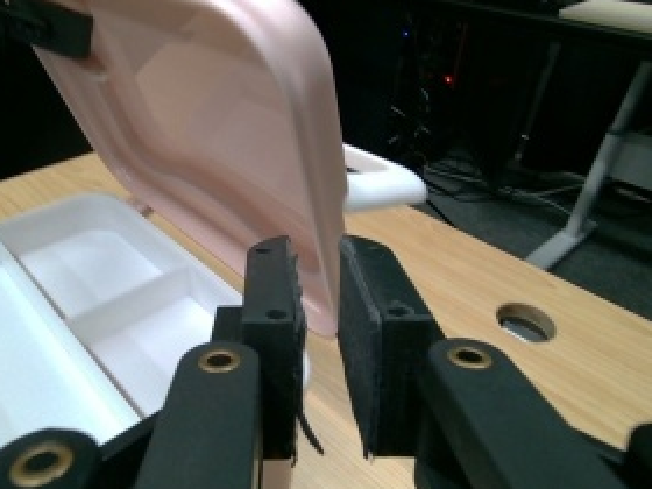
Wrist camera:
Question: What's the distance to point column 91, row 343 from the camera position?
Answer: 256 mm.

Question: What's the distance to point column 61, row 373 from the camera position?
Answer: 240 mm.

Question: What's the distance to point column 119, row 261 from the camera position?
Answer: 311 mm.

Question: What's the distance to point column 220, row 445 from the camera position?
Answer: 54 mm.

